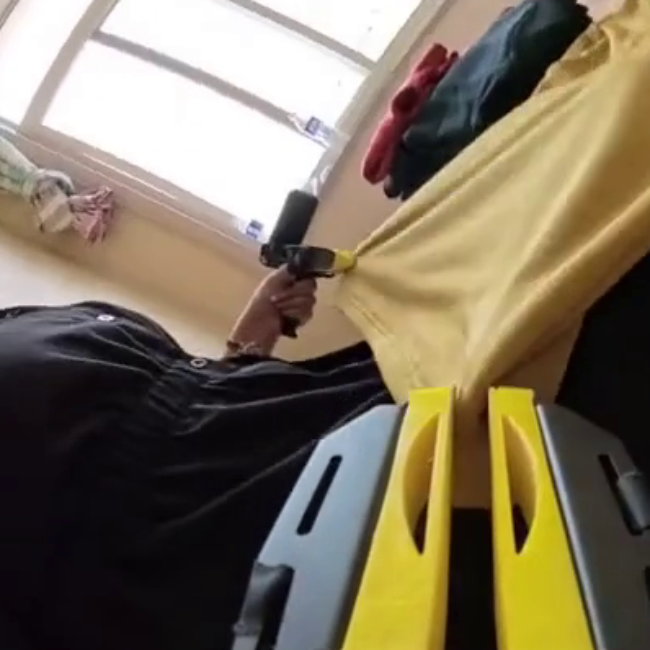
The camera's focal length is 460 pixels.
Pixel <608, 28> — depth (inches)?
~18.1 inches.
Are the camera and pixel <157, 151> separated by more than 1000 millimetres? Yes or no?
Yes.
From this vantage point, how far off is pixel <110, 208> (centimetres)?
~159.5 centimetres.
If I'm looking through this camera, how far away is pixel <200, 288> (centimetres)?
~171.3 centimetres.
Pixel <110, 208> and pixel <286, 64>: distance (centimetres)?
~84.9 centimetres.
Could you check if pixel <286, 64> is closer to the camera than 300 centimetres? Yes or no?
Yes.
